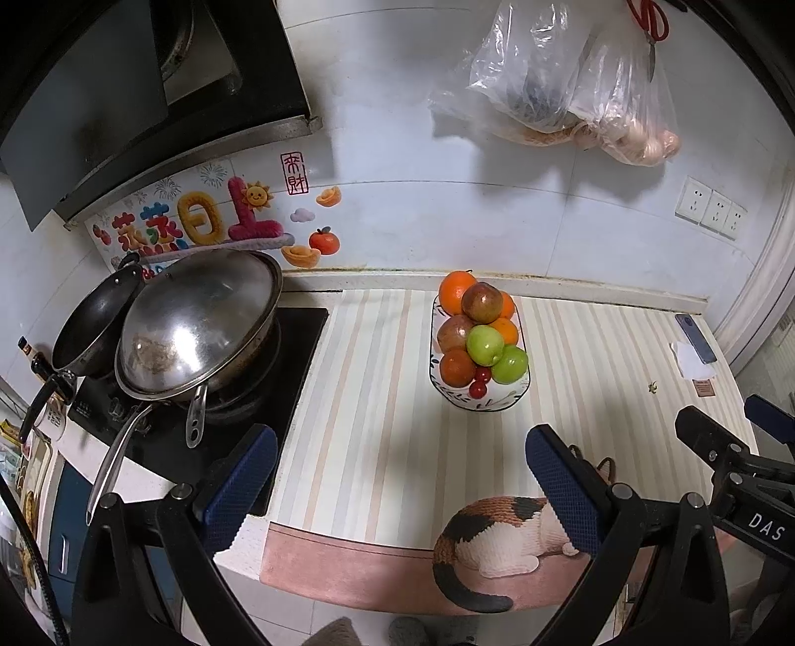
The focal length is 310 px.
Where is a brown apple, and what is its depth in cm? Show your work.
Pixel: (481, 301)
Edge pixels: (464, 293), (499, 313)
Span in pixels = sqrt((499 - 464)**2 + (313 - 293)**2) = 40 px
True span ~ 6.3 cm
Depth = focal length * true span / span in pixels = 310 * 6.3 / 40 = 48.8 cm
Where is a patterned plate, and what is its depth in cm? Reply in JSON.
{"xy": [501, 398], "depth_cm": 43.7}
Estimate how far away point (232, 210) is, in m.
0.51
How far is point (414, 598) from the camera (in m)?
0.27
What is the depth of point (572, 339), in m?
0.52
